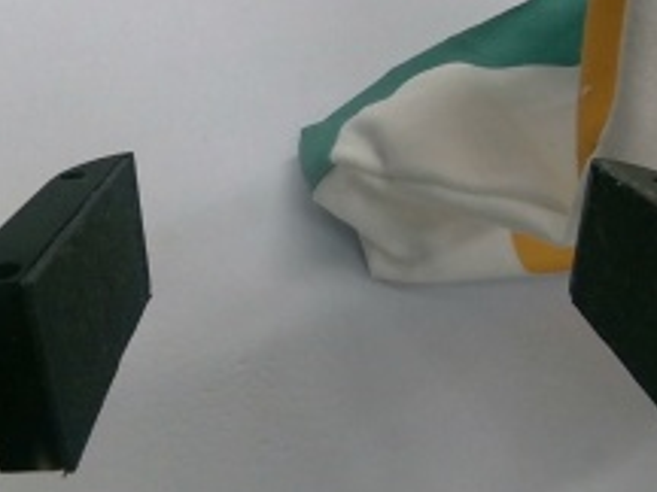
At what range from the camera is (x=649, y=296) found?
9.2 cm

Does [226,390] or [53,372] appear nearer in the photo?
[53,372]

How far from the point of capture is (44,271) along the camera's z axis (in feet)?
0.242

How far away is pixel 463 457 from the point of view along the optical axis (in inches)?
8.02

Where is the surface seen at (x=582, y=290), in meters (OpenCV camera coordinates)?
(0.041, 0.007, 0.108)

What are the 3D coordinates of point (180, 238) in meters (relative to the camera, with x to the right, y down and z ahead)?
(-0.053, -0.003, 0.235)

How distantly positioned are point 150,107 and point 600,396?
0.203m

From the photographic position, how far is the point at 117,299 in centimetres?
9.6

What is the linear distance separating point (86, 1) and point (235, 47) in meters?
0.077

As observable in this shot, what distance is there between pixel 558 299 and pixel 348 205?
0.289 ft

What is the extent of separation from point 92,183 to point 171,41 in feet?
0.742

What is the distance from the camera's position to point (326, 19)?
327 mm

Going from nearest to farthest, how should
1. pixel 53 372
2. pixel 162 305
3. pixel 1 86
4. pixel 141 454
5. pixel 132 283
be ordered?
pixel 53 372
pixel 132 283
pixel 141 454
pixel 162 305
pixel 1 86

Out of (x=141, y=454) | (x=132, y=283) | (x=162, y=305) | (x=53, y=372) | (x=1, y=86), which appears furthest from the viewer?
(x=1, y=86)

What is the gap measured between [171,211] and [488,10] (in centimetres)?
21.7

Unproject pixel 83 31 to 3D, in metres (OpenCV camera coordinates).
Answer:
(-0.112, -0.098, 0.293)

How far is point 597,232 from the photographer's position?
10.2cm

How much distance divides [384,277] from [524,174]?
2.66 inches

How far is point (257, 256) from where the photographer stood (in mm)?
235

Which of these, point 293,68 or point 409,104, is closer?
point 409,104

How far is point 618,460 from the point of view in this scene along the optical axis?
211 mm

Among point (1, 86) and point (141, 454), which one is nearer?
point (141, 454)

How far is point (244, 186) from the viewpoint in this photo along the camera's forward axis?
25.3 cm
